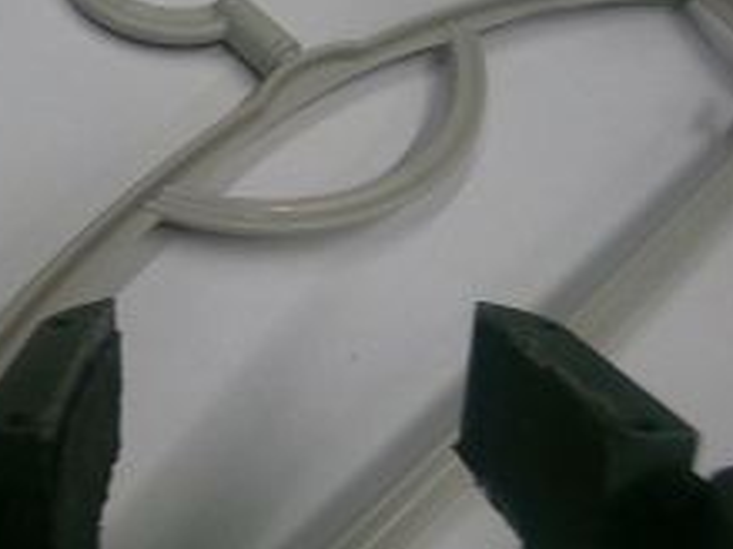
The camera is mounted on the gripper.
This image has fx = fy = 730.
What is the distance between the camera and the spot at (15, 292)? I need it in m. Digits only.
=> 0.156
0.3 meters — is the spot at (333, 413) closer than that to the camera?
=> Yep.
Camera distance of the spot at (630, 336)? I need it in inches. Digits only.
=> 8.2
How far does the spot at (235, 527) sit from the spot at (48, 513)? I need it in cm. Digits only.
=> 8.7
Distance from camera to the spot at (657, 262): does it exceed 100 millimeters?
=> Yep.
